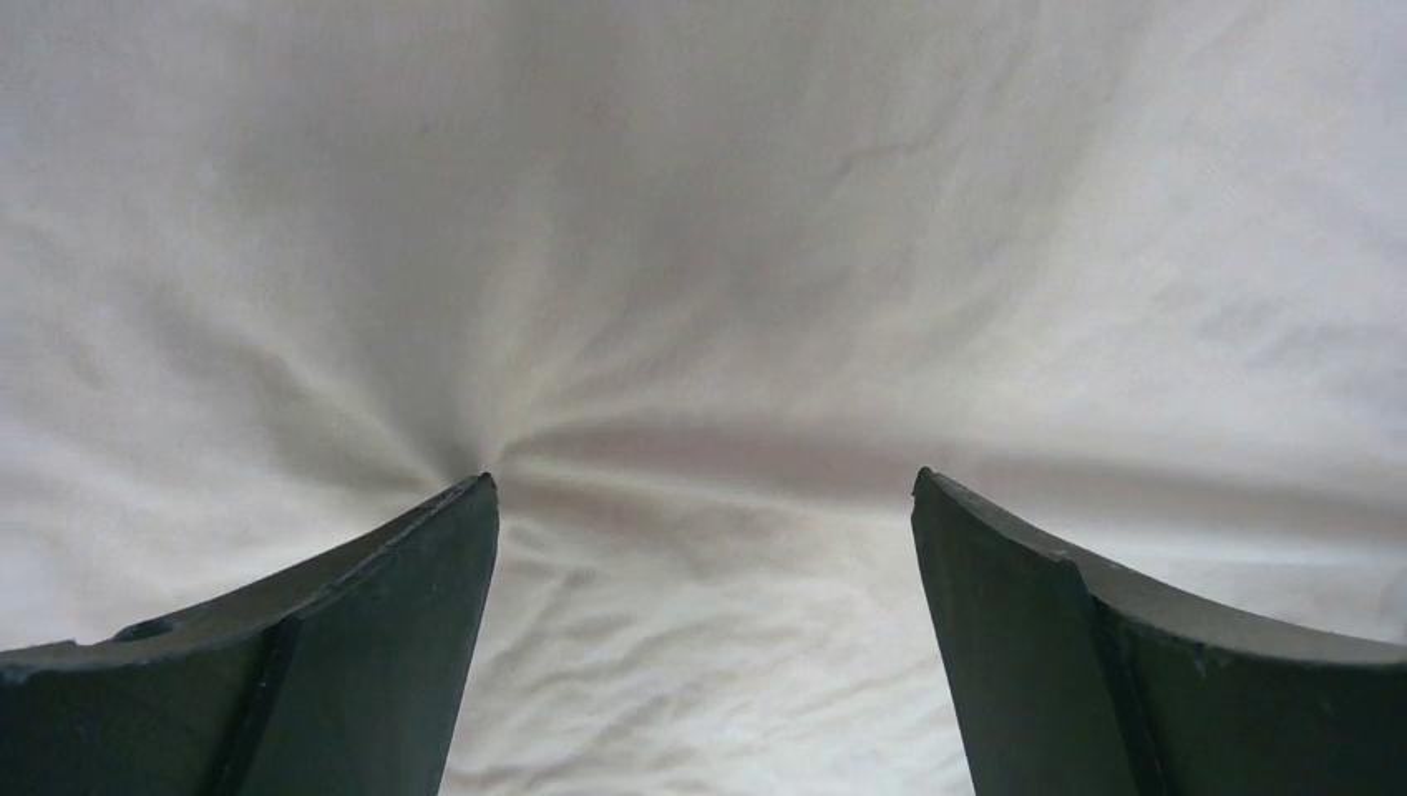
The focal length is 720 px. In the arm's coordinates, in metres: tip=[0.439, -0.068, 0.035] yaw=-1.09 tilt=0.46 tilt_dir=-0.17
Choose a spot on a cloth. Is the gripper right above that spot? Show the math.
Cloth: pixel (696, 261)
Spot straight below the gripper: (681, 439)
Gap right in the image ≈ 0.003 m
Gap up in the image ≈ 0.043 m
Image right, in the arm's axes = (cos(yaw), sin(yaw)) = (cos(-1.09), sin(-1.09)) = (0.462, -0.887)
Image up, in the arm's axes = (-sin(yaw), cos(yaw)) = (0.887, 0.462)
Move = gap right × image right + gap up × image up = 0.003 × (0.462, -0.887) + 0.043 × (0.887, 0.462) = (0.040, 0.017) m
Goal = tip + move = (0.439, -0.068) + (0.040, 0.017) = (0.479, -0.051) m
Length of the move = √(0.040² + 0.017²) = 0.043 m
Lined up (within 0.02 m)? 0.043 ≥ 0.02, so no
